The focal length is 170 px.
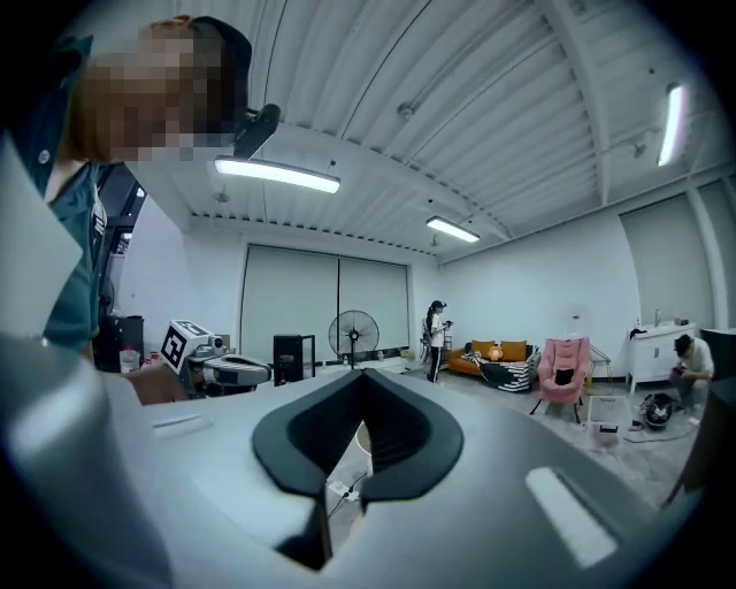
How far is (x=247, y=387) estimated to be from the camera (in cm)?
24.6

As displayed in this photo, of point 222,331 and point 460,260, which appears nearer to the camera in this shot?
point 222,331

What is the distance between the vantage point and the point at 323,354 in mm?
3250

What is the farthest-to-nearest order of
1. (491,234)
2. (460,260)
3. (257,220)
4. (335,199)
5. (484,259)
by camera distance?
1. (460,260)
2. (484,259)
3. (491,234)
4. (257,220)
5. (335,199)

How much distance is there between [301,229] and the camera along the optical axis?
305.5cm

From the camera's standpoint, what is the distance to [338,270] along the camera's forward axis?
3.623 m

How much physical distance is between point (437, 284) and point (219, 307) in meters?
4.907

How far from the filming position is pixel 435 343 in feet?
9.303

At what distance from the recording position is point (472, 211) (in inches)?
87.03

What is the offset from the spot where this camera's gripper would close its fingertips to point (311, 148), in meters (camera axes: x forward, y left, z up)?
(1.231, 0.518, 1.382)

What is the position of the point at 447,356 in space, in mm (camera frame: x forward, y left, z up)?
(3592, -1836, -1501)

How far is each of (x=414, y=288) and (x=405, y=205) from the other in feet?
7.172

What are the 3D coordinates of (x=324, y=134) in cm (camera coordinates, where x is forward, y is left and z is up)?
(127.5, 38.9, 144.9)

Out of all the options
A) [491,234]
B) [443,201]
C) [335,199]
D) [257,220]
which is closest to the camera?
[443,201]

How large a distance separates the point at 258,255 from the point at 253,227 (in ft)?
1.795

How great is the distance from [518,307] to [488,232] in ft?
5.341

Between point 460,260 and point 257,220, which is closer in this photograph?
point 257,220

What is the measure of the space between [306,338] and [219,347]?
8.107 ft

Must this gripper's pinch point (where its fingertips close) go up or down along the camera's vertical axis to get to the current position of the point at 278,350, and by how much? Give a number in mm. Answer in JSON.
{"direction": "down", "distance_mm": 861}

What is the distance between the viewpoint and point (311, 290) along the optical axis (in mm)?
3324

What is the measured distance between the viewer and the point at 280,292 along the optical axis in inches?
120.53

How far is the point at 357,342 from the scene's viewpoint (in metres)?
2.804

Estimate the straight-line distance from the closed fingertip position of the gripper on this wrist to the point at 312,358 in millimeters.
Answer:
2938

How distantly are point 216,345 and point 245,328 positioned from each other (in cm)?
312.7

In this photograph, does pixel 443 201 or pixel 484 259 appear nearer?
pixel 443 201

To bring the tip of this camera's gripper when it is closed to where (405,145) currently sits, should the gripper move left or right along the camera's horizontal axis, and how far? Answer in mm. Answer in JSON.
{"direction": "right", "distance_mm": 390}

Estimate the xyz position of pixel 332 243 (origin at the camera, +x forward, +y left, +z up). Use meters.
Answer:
(3.347, 0.669, 0.921)
